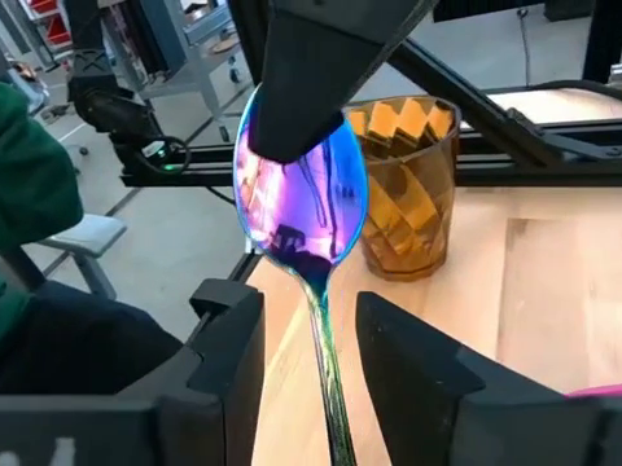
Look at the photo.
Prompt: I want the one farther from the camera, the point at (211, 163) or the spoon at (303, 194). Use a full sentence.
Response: Of the point at (211, 163) and the spoon at (303, 194), the one with the larger depth is the point at (211, 163).

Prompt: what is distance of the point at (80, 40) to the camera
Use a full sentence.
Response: In camera coordinates, the point at (80, 40) has a depth of 452 mm.

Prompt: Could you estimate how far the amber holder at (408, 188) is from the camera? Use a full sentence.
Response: The camera's distance to the amber holder at (408, 188) comes out to 269 mm.

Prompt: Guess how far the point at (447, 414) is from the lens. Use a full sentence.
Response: The z-distance from the camera to the point at (447, 414) is 65 mm.

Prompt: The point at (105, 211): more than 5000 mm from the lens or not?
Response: No.

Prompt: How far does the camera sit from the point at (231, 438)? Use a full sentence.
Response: The estimated depth of the point at (231, 438) from the camera is 63 mm.

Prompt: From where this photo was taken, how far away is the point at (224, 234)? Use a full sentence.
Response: In this image, the depth of the point at (224, 234) is roughly 1814 mm.

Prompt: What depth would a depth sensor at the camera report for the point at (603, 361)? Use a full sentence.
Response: The camera's distance to the point at (603, 361) comes out to 244 mm.

